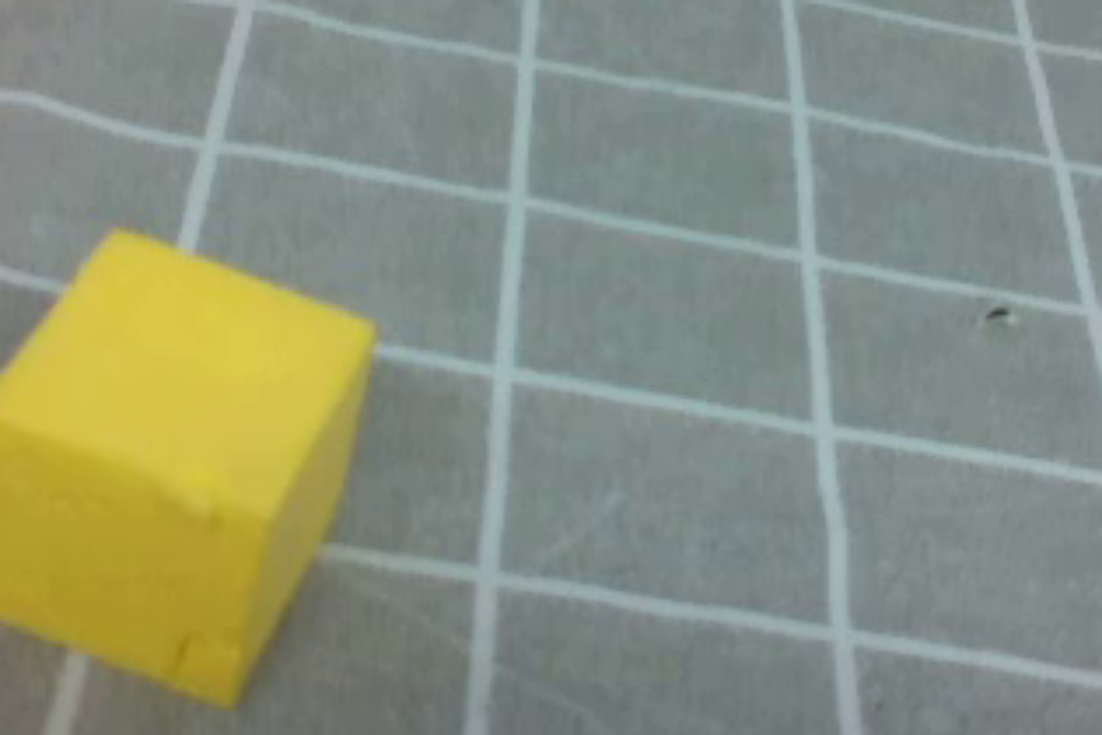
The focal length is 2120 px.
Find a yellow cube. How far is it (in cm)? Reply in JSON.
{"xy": [162, 439], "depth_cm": 23.8}
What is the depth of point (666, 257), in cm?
34.2
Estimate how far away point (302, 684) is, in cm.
26.3
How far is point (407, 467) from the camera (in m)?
0.294
